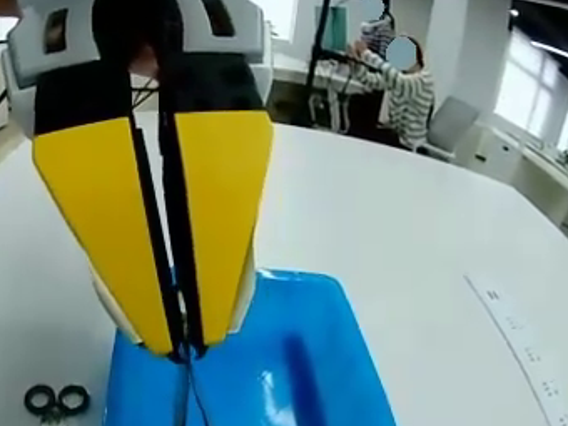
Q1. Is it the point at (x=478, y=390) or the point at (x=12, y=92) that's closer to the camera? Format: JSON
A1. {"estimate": "point at (x=12, y=92)"}

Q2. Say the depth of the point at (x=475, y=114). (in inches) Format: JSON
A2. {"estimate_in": 75.7}

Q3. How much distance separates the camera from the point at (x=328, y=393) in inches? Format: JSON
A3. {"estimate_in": 7.0}

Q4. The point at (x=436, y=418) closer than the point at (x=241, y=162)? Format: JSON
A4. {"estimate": false}

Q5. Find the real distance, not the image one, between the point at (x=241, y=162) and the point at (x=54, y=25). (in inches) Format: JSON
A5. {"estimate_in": 2.8}

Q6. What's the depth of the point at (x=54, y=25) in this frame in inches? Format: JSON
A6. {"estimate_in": 3.0}

